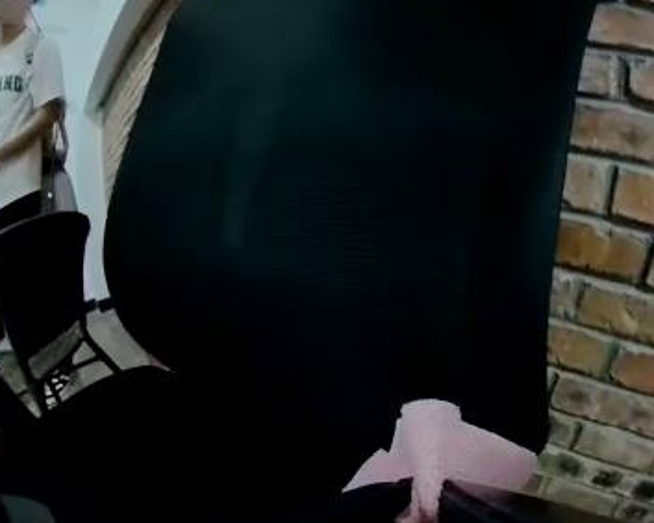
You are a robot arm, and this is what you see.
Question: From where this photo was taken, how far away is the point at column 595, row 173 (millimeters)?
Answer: 198

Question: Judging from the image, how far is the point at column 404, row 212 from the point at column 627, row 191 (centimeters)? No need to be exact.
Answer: 24

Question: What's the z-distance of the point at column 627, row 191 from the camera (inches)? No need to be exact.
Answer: 7

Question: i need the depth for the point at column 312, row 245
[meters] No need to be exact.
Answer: 0.20

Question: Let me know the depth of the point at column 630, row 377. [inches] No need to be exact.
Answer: 7

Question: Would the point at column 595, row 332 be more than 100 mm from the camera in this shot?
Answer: Yep

